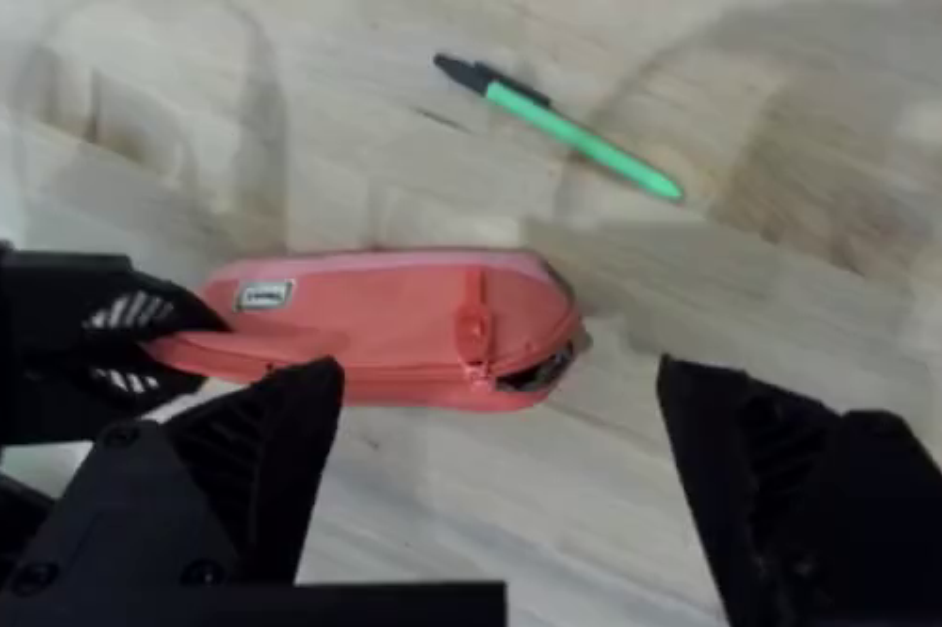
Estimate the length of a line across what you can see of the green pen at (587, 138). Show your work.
Physical size ≈ 14.3 cm
Opposite edges: (442, 55), (682, 193)
Size in pixels = √((682 − 442)² + (193 − 55)²) = 277 px
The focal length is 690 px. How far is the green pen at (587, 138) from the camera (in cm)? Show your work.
Distance = focal length × physical size / size in pixels = 690 × 14.3 / 277 = 35.6 cm
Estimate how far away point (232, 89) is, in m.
0.400
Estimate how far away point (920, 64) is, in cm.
31.4
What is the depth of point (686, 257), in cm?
36.4
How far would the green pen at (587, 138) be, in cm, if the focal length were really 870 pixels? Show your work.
Distance = focal length × physical size / size in pixels = 870 × 14.3 / 277 = 44.9 cm
